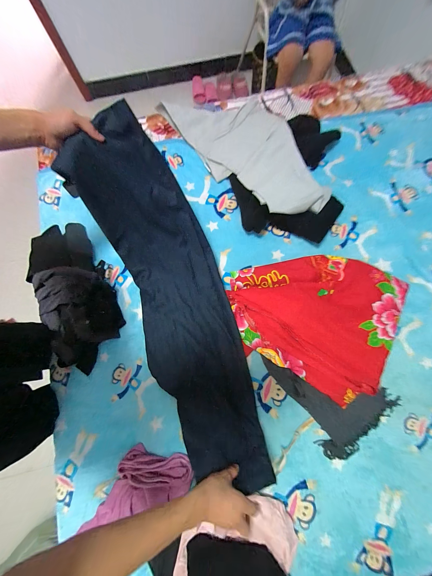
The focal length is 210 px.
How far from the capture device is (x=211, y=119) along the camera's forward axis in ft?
2.653

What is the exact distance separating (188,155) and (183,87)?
1.653 metres

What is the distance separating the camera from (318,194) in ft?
2.100

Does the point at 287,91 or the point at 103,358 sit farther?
the point at 287,91

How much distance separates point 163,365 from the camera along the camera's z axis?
599 mm

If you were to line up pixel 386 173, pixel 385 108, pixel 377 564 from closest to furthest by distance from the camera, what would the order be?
pixel 377 564 < pixel 386 173 < pixel 385 108

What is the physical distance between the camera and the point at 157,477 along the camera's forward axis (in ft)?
1.796

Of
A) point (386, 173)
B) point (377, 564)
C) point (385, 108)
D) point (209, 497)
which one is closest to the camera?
point (209, 497)

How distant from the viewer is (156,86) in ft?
6.573

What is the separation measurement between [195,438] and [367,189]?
3.090ft

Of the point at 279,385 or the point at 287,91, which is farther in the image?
the point at 287,91

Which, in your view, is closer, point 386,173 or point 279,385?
point 279,385

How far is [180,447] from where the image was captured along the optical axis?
22.25 inches

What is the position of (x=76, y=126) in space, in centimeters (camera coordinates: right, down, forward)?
(-26.6, -30.7, 40.0)

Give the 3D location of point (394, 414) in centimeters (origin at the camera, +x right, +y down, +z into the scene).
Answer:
(50.1, 35.5, 58.8)

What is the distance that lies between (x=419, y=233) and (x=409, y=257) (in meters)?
0.099

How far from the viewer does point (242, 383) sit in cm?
56.6

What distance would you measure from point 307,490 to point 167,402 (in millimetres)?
439

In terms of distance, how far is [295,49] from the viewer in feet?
4.059

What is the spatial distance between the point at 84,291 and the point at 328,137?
40.57 inches

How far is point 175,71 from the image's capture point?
5.881 ft

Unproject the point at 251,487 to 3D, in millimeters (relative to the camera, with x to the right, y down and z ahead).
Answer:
(75, 415, 437)

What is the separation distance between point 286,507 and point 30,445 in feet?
2.307
